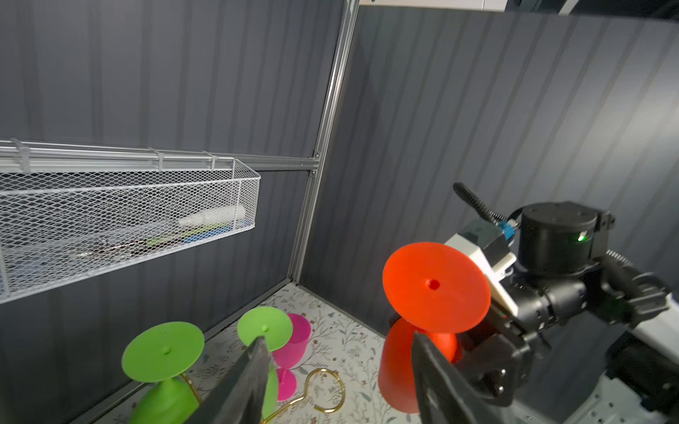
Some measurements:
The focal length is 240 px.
[request] Quick check: is the disc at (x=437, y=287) to the right of the end effector?
1: Yes
2: No
[reply] 1
[request] Should the gripper move to the right or to the left in order to pull away from the rack at (x=126, y=206)?
1: left
2: right
[reply] 2
[request] moving the gripper 10 cm forward: do the fingertips end up short of the rack at (x=126, y=206)?
1: Yes
2: No
[reply] 1
[request] Look at the disc. Is the rack at (x=126, y=206) closer to the camera than that, or farther?
1: closer
2: farther
[reply] 2
[request] is the disc down or up from the rack at (x=126, y=206) in the photo? select one
1: up
2: down
[reply] 2
